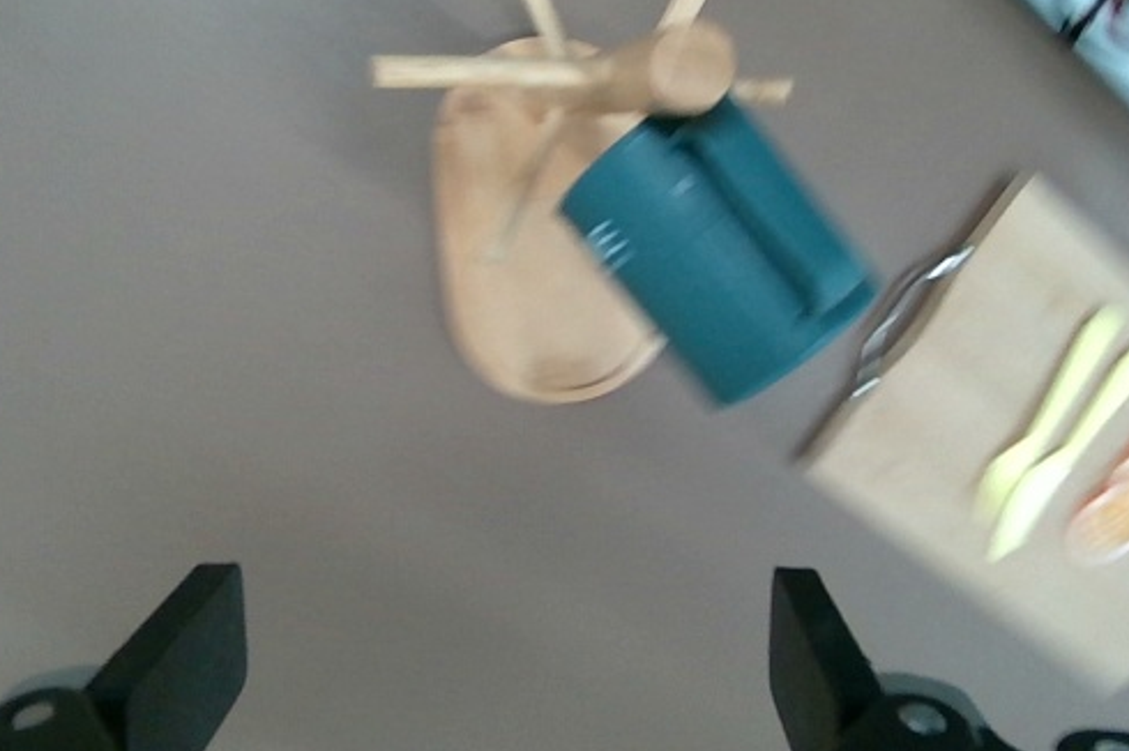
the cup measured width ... 0.094 m
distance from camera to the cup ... 0.293 m
